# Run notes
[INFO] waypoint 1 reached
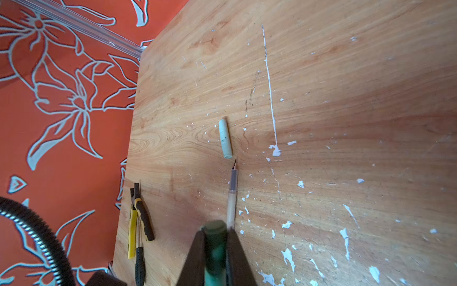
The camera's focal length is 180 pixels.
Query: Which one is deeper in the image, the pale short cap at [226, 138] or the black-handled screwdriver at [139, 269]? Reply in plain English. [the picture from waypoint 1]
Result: the black-handled screwdriver
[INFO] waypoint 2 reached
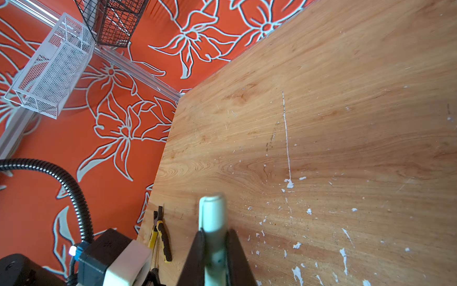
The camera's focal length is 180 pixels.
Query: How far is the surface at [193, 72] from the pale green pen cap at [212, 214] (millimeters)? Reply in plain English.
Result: That's roughly 684 mm.
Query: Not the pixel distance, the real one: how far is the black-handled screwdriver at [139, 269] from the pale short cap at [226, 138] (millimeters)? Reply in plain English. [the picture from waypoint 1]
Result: That's roughly 363 mm.
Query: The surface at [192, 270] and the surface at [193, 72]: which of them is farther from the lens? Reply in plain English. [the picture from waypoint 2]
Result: The surface at [193, 72] sits farther back.
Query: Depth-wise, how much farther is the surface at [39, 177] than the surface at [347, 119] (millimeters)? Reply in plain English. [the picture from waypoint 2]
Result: I'd say 237 mm.
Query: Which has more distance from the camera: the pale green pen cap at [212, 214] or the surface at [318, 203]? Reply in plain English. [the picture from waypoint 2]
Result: the surface at [318, 203]
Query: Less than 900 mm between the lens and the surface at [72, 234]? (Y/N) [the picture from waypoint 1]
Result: Y.
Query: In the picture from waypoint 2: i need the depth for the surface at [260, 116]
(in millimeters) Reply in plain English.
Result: 378 mm or so.
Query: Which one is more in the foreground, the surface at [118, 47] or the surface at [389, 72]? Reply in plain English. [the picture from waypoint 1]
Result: Closer: the surface at [389, 72]
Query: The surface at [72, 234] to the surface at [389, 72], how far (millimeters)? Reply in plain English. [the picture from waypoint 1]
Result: I get 781 mm.
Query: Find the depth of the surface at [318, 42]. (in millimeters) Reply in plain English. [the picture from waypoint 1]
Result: It's 202 mm away.
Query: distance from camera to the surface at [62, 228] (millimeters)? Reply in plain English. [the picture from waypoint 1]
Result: Close to 495 mm.
